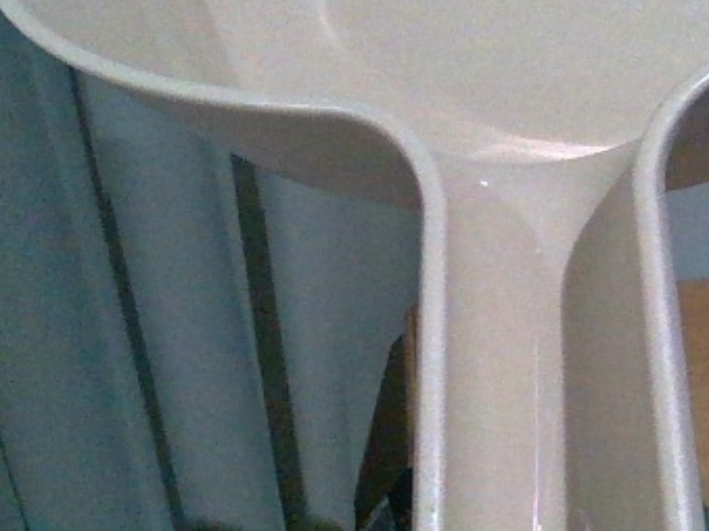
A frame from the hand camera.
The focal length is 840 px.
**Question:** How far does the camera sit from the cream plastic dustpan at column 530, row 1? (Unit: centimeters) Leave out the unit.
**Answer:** 18.3

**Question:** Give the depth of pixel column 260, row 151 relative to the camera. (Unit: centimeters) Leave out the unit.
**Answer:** 12.5

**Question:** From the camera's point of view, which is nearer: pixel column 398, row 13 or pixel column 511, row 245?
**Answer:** pixel column 511, row 245

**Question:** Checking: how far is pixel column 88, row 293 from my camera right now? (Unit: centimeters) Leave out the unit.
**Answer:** 87.0

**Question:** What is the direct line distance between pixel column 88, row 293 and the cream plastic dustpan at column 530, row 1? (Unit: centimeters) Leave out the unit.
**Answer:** 75.4

